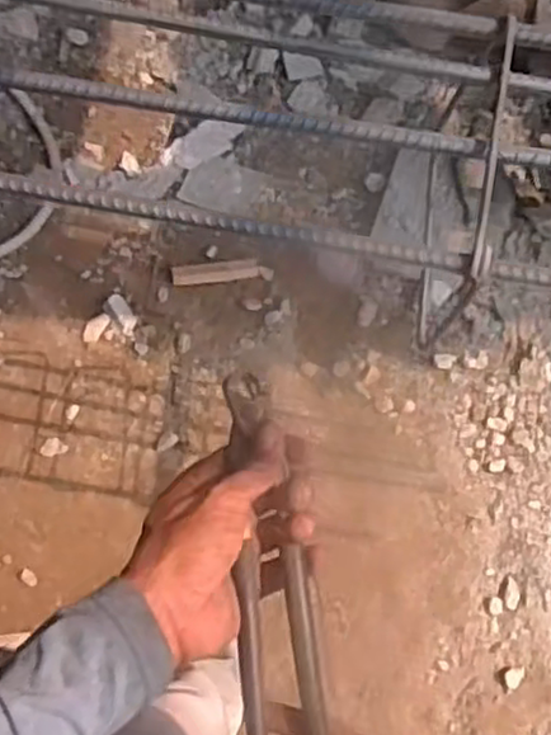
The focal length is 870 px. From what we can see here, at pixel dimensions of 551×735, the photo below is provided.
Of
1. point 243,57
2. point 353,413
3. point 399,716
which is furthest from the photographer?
point 243,57

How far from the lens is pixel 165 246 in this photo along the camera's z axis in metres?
1.565

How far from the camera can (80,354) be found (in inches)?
57.73

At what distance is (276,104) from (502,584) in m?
0.976

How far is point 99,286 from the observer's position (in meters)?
1.521

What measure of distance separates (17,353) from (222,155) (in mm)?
532

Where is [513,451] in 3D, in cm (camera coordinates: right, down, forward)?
(39.2, 14.0, 143.2)

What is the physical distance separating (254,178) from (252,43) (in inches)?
11.74

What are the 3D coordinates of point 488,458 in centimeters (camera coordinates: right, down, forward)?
(34.9, 15.2, 142.5)

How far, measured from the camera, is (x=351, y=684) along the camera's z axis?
4.310 ft

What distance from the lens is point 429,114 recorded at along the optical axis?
168.6 centimetres

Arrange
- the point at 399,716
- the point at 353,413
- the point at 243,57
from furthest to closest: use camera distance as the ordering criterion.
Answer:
1. the point at 243,57
2. the point at 353,413
3. the point at 399,716

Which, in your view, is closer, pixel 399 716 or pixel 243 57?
pixel 399 716

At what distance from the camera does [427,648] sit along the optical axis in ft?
4.361

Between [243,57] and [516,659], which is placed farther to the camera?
[243,57]

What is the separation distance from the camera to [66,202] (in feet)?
5.113

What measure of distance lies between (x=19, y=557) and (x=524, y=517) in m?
0.812

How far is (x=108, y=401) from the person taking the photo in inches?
56.92

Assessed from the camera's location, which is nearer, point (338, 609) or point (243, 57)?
point (338, 609)

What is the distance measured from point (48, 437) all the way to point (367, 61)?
962 mm

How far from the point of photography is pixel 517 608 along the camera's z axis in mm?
1350

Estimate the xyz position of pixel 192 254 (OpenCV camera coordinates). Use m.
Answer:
(-0.149, -0.200, 1.559)

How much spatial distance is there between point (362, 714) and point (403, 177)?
936 millimetres
